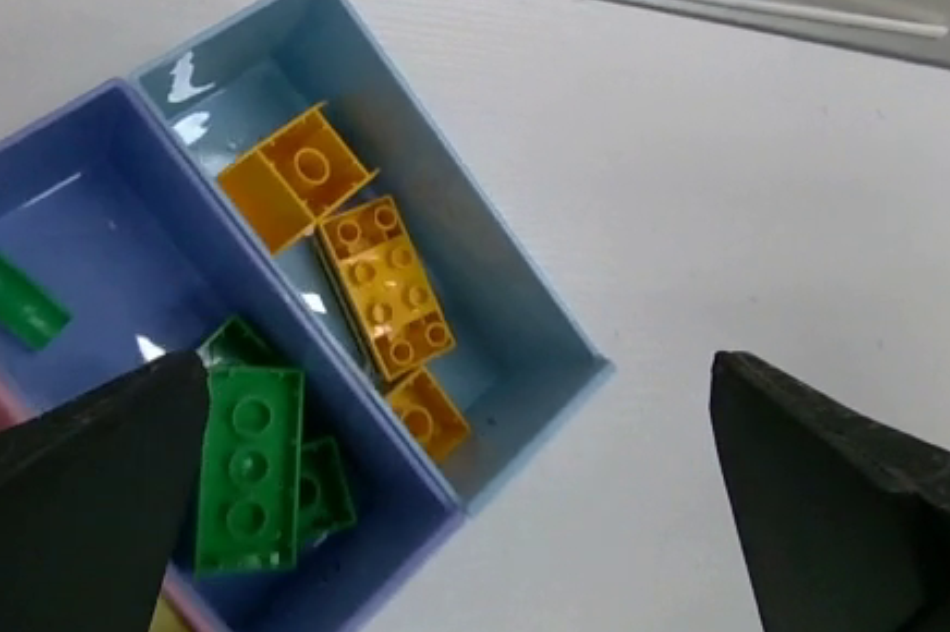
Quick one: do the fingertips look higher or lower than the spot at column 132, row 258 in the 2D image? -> lower
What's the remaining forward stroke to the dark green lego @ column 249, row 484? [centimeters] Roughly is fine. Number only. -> 4
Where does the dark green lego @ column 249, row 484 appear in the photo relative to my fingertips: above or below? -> below
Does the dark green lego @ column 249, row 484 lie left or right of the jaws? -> left
